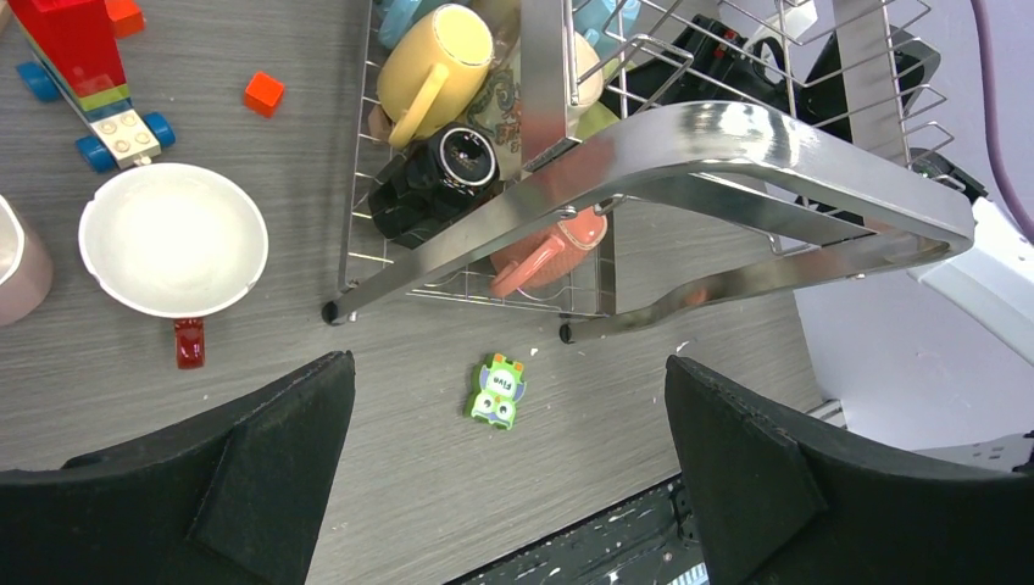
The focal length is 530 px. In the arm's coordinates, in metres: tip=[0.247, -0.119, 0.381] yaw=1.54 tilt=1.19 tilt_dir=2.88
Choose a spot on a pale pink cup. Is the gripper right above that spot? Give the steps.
Pale pink cup: at (27, 267)
Going straight down, the gripper lands at: (302, 409)
Error right in the picture ≈ -0.177 m
Error up in the picture ≈ 0.074 m
Picture right, in the arm's axes = (cos(yaw), sin(yaw)) = (cos(1.54), sin(1.54)) = (0.031, 1.000)
Picture up, in the arm's axes = (-sin(yaw), cos(yaw)) = (-1.000, 0.031)
Move = error right * picture right + error up * picture up = -0.177 * (0.031, 1.000) + 0.074 * (-1.000, 0.031) = (-0.079, -0.175) m
Target = tip + move = (0.247, -0.119) + (-0.079, -0.175) = (0.168, -0.294) m
Length of the move = sqrt((-0.079)^2 + (-0.175)^2) = 0.192 m
Lined up (within 0.02 m)? 0.192 >= 0.02, so no
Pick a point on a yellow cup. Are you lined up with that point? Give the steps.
Yellow cup: at (435, 67)
Going straight down, the gripper lands at: (302, 409)
Error right in the picture ≈ 0.051 m
Error up in the picture ≈ 0.265 m
Picture right, in the arm's axes = (cos(yaw), sin(yaw)) = (cos(1.54), sin(1.54)) = (0.031, 1.000)
Picture up, in the arm's axes = (-sin(yaw), cos(yaw)) = (-1.000, 0.031)
Move = error right * picture right + error up * picture up = 0.051 * (0.031, 1.000) + 0.265 * (-1.000, 0.031) = (-0.263, 0.059) m
Target = tip + move = (0.247, -0.119) + (-0.263, 0.059) = (-0.016, -0.060) m
Length of the move = sqrt((-0.263)^2 + 0.059^2) = 0.270 m
Lined up (within 0.02 m)? 0.270 >= 0.02, so no
